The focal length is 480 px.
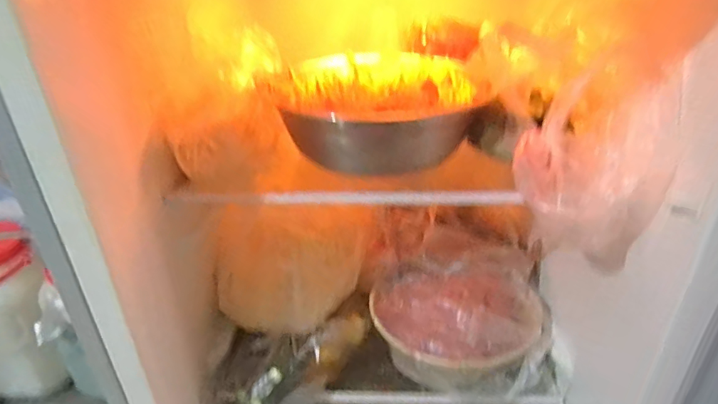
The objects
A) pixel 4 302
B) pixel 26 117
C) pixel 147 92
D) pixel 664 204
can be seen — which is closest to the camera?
pixel 26 117

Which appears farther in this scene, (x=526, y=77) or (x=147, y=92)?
(x=526, y=77)

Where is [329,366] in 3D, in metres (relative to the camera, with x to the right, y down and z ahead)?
(-0.033, 0.186, 0.528)

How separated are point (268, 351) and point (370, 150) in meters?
0.246

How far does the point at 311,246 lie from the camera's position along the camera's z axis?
0.537 m

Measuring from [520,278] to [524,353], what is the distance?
109 millimetres

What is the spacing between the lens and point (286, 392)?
19.42 inches

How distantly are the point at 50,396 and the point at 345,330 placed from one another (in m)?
0.700

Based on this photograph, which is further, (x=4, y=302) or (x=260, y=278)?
(x=4, y=302)

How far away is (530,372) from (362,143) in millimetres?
297

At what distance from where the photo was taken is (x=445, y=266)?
575 millimetres

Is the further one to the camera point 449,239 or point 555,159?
point 449,239

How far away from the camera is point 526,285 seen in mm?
578

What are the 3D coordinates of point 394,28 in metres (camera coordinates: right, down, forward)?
(0.048, -0.236, 0.671)

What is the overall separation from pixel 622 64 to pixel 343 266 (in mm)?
333

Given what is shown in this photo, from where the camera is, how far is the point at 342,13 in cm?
66.0

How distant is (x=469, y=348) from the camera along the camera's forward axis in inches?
18.72

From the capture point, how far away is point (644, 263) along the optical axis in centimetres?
37.3

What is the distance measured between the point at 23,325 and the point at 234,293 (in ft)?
1.793

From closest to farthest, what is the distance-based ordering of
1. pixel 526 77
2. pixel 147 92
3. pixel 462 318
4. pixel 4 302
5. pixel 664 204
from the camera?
pixel 664 204 < pixel 147 92 < pixel 526 77 < pixel 462 318 < pixel 4 302

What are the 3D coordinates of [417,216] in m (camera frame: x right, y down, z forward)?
(0.079, 0.020, 0.639)

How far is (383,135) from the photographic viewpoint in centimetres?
43.8

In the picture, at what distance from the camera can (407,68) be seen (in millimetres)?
541
